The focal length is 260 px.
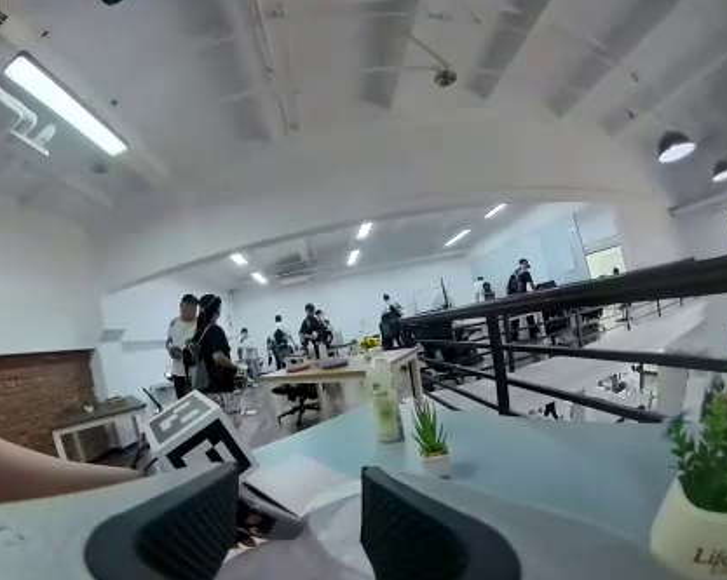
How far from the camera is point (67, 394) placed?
62.60 inches

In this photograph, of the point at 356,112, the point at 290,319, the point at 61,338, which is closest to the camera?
the point at 61,338

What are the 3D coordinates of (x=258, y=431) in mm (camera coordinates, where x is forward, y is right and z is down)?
(2581, -1172, 1629)

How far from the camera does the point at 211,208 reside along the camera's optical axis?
8.983ft

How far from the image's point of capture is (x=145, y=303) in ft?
10.890

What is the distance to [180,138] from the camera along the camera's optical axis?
2.362 meters

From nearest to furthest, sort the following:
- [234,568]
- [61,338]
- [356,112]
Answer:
[234,568] → [61,338] → [356,112]

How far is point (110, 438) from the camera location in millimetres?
1990

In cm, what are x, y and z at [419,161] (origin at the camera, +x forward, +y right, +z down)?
(316.8, 69.8, -154.3)

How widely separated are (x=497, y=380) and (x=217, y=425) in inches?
59.43

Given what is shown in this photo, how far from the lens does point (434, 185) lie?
10.291ft

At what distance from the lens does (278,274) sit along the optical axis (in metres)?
4.961

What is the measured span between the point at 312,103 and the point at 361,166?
0.923 metres

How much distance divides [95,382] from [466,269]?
6.625 meters

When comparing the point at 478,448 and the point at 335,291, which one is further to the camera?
the point at 335,291

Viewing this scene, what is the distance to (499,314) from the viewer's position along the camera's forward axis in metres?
1.308

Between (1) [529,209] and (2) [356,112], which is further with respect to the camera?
(1) [529,209]

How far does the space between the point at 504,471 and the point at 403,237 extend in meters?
5.095

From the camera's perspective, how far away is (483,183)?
10.667ft

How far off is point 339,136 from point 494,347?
9.514ft

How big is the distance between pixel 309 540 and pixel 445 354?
124.78 inches

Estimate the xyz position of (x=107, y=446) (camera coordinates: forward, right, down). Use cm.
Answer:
(191.2, -316.6, 188.8)

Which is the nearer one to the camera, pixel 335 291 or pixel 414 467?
pixel 414 467
